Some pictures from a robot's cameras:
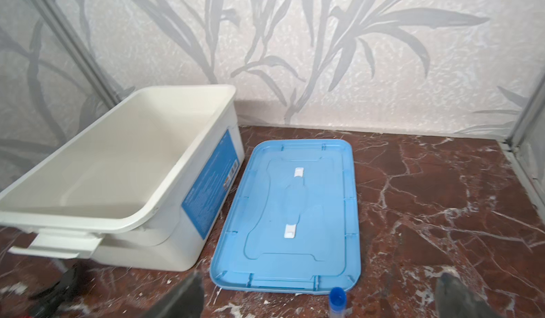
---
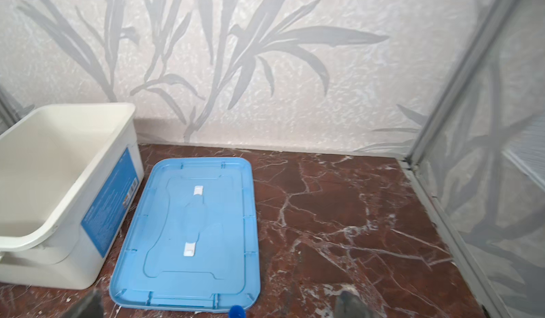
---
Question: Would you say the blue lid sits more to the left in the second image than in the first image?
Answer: yes

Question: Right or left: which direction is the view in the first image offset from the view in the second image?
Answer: left

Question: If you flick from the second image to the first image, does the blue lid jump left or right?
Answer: right

